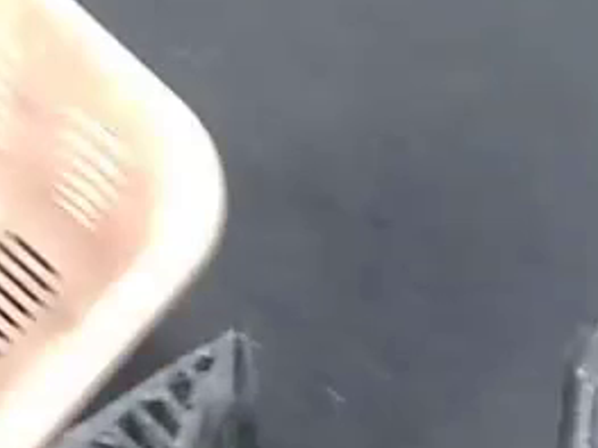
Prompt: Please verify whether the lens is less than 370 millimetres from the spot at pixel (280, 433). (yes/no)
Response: yes

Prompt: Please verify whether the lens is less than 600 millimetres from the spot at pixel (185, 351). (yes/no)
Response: yes

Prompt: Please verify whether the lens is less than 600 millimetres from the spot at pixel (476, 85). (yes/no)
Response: yes

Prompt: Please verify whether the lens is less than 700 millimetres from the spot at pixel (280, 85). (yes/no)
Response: yes

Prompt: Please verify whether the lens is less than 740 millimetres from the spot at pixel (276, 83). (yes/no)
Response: yes

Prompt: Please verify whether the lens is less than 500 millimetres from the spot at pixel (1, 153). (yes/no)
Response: yes

